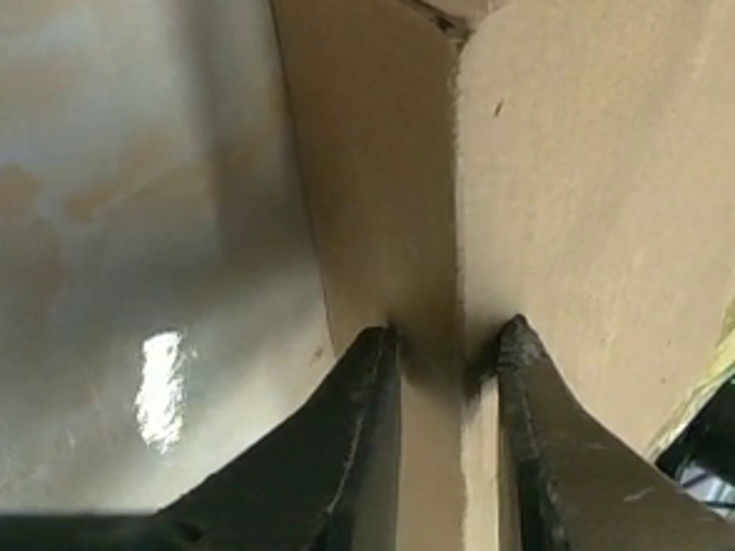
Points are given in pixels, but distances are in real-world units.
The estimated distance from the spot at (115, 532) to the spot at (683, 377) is 234 millimeters.
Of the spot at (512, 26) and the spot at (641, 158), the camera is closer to the spot at (512, 26).
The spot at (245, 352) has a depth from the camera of 147 millimeters.
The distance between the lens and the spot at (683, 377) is 250 millimeters.
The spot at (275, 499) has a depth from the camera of 85 millimeters.
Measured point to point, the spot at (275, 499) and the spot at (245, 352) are 64 millimeters apart.
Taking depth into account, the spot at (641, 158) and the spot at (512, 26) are 54 millimeters apart.
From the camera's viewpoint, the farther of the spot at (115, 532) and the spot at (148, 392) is the spot at (148, 392).
